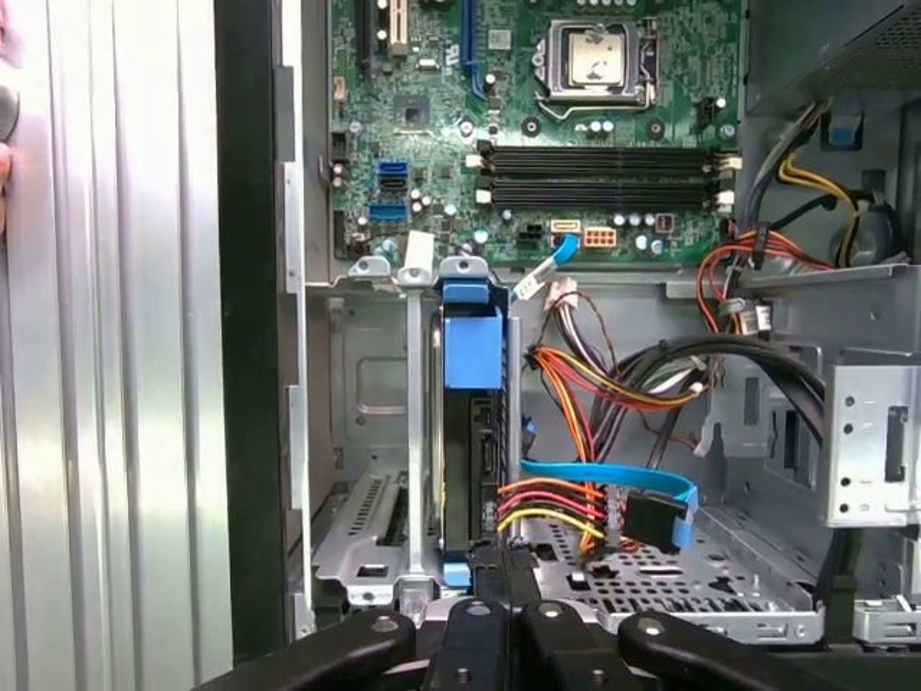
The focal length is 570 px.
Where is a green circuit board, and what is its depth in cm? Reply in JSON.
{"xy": [413, 107], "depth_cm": 33.9}
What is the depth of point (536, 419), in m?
0.367
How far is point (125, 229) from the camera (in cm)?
35.7
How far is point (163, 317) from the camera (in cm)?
36.1
